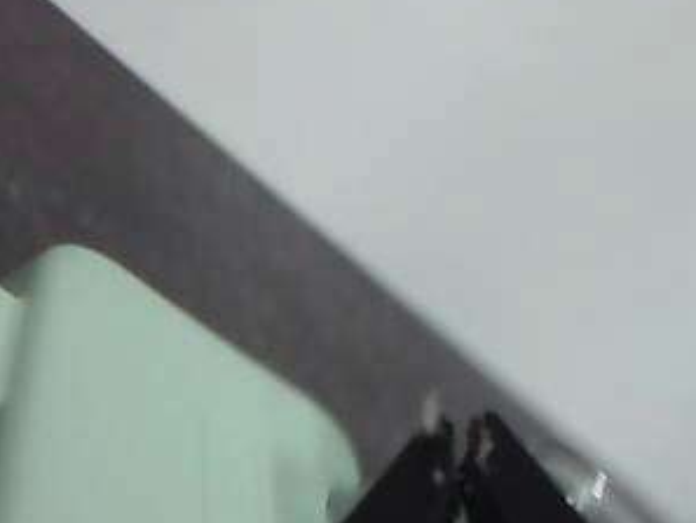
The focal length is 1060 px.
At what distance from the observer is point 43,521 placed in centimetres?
29.5

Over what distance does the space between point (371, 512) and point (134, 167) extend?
593 millimetres

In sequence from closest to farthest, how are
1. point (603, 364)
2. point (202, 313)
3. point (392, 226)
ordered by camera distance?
1. point (202, 313)
2. point (392, 226)
3. point (603, 364)

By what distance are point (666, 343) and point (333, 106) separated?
1.409 feet

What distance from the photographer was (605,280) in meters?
0.949

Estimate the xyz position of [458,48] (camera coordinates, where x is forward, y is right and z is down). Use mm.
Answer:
(782, 81, -159)

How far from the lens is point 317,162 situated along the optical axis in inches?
32.84

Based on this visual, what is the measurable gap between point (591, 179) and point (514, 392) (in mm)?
241

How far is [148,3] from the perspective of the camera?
0.736 m

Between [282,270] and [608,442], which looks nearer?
[282,270]

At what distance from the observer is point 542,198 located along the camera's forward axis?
88.1cm

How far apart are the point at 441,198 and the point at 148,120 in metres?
0.256

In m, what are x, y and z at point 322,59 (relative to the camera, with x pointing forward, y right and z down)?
(0.776, -0.019, -0.147)

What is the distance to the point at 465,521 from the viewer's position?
10.9 cm

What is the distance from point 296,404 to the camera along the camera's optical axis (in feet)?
1.449

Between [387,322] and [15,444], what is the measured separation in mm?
559

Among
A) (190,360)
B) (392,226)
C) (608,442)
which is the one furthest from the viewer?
(608,442)

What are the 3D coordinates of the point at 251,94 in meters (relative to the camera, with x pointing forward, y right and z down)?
(0.790, -0.070, -0.123)

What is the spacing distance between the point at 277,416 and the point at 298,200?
44.3cm

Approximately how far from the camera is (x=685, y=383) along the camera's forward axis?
105.2 centimetres

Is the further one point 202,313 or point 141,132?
point 141,132

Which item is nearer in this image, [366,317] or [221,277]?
[221,277]

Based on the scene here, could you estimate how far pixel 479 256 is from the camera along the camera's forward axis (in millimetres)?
915
